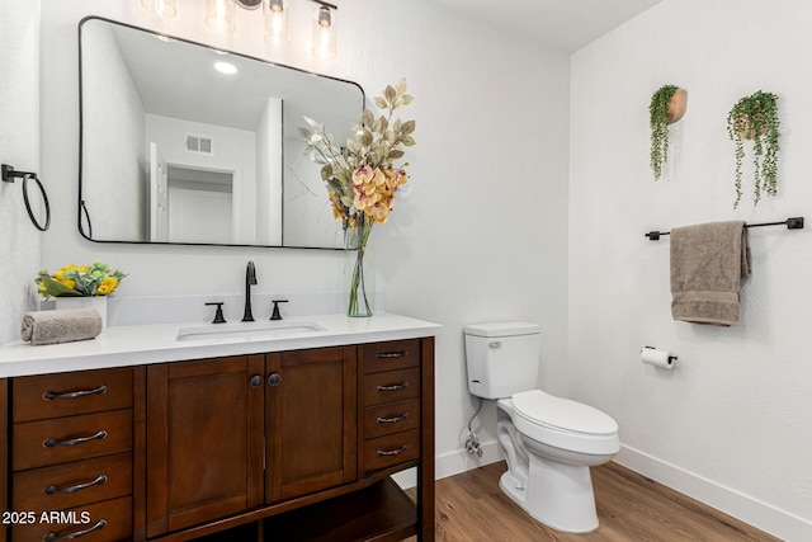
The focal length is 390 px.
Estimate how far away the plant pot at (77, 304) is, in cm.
124.4
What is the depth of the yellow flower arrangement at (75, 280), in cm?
123.9
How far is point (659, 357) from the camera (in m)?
1.997
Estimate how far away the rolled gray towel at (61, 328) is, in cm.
106.0
